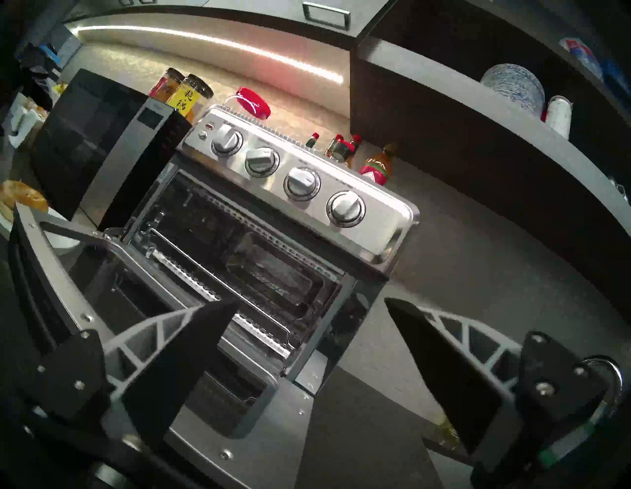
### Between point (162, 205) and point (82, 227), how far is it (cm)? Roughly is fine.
Around 12 cm.

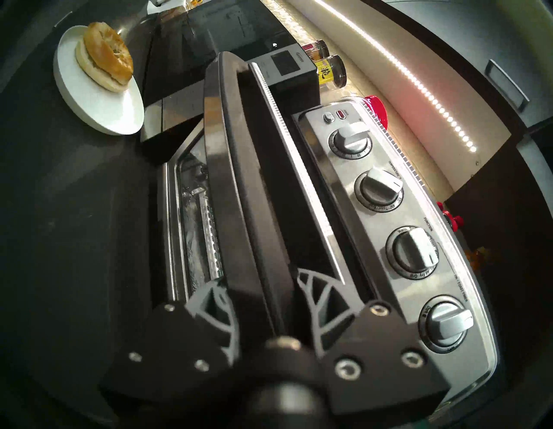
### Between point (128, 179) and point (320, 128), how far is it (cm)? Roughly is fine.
Around 27 cm.

